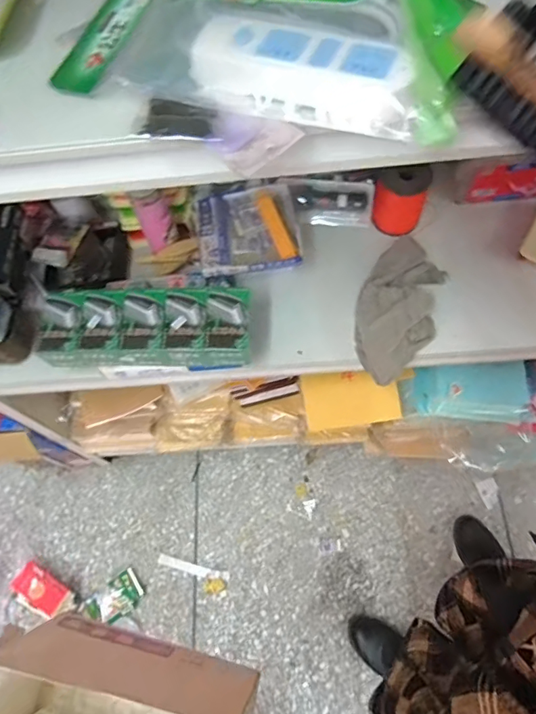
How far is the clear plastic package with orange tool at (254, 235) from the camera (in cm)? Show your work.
Edge pixels: (197, 235), (297, 221)
Physical size across the line of sight ≈ 16.7 cm
Size in the image = √((297 − 197)² + (235 − 221)²) = 101 px
Focal length ≈ 490 px
Distance = focal length × physical size / size in the image = 490 × 16.7 / 101 = 81.0 cm
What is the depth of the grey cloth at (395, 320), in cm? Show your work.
Edge pixels: (397, 238), (397, 379)
Physical size across the line of sight ≈ 22.6 cm
Size in the image = 379 − 238 = 141 px
Distance = focal length × physical size / size in the image = 490 × 22.6 / 141 = 78.5 cm
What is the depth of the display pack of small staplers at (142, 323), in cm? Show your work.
Edge pixels: (39, 327), (248, 327)
Physical size across the line of sight ≈ 32.6 cm
Size in the image = 248 − 39 = 209 px
Distance = focal length × physical size / size in the image = 490 × 32.6 / 209 = 76.4 cm
